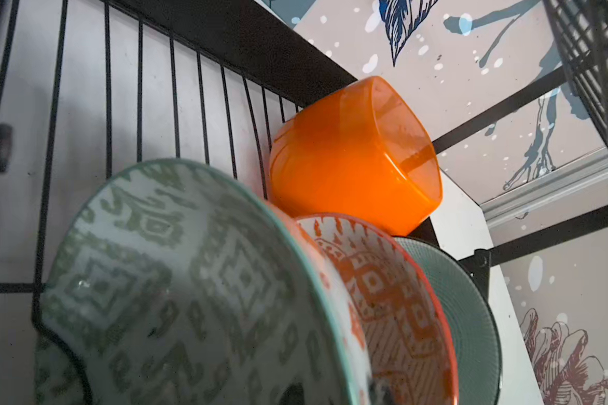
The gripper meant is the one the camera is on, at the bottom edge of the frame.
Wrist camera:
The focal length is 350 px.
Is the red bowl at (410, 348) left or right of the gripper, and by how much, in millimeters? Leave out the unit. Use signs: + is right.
+27
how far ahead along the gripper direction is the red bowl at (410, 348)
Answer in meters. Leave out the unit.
0.029
